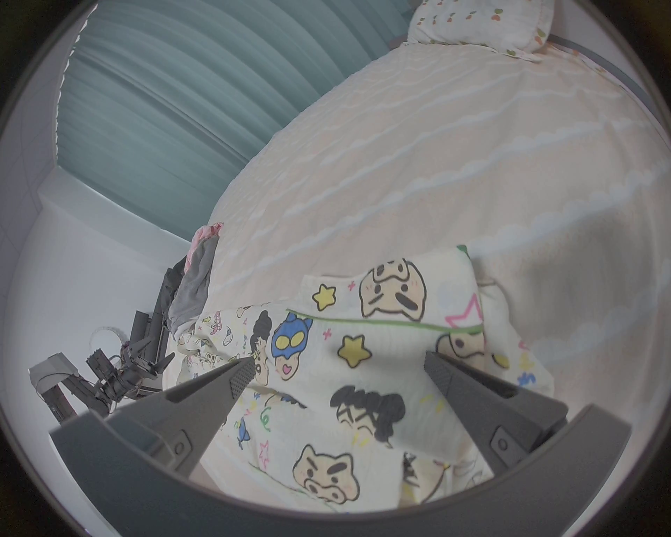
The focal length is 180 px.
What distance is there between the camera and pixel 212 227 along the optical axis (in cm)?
66.6

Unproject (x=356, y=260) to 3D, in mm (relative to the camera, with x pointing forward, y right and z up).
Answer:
(167, 20, 8)

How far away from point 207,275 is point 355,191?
0.541m

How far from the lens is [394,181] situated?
174 millimetres

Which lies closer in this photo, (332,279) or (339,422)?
(339,422)

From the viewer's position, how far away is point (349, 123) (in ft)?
0.994

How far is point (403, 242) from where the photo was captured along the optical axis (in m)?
0.143

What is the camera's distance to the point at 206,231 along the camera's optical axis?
0.635 metres

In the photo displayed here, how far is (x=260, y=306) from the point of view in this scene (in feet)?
0.717

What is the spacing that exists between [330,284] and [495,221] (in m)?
0.139

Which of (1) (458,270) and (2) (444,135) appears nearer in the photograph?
(1) (458,270)

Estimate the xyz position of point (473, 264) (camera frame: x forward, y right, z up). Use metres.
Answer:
(0.103, 0.092, 0.003)

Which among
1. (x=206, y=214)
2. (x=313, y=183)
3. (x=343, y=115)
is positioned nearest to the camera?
(x=313, y=183)

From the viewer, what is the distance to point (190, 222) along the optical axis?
181.7 cm

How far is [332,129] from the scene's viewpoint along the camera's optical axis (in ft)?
1.108

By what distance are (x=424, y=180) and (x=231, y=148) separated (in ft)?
5.323

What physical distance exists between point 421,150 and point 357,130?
164mm

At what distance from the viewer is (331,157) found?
0.280m

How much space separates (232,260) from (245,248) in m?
0.067

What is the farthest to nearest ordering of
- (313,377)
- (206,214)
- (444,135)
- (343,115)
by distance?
(206,214) → (343,115) → (444,135) → (313,377)

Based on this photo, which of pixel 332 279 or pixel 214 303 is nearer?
pixel 332 279

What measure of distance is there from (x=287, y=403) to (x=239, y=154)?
168.9 cm

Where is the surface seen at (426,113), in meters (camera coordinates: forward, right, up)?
(0.182, 0.125, 0.212)
